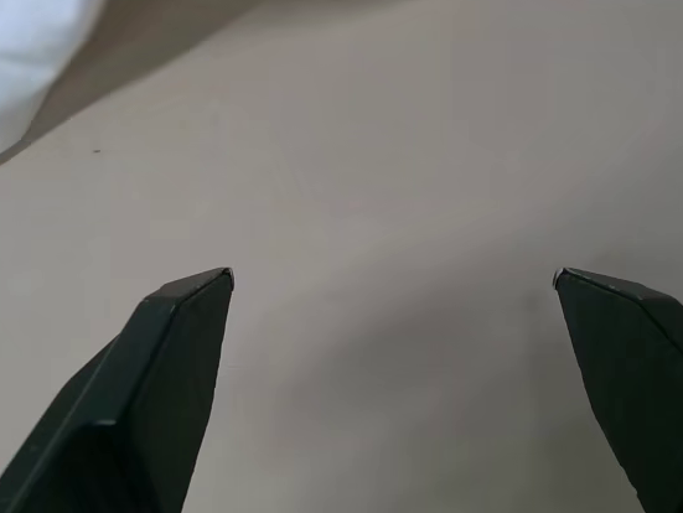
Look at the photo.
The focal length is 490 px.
Operator: How far away from the viewer does the surface at column 424, row 4 sit?
Robot: The surface at column 424, row 4 sits 6.1 in from the camera.
Operator: Can you measure the surface at column 634, row 462 to the surface at column 357, row 15?
Robot: The distance from the surface at column 634, row 462 to the surface at column 357, row 15 is 5.8 in.
Operator: Looking at this photo, what's the depth of the surface at column 668, row 446?
Robot: From where the picture was taken, the surface at column 668, row 446 is about 2.7 in away.
Operator: How far is the surface at column 52, row 117 from me, looking through this camera?
Robot: From where the picture was taken, the surface at column 52, row 117 is about 7.7 in away.
Operator: From the camera's point of view, is the surface at column 634, row 462 or the surface at column 357, row 15 farther away?
Robot: Out of the surface at column 357, row 15 and the surface at column 634, row 462, the one further from the camera is the surface at column 357, row 15.
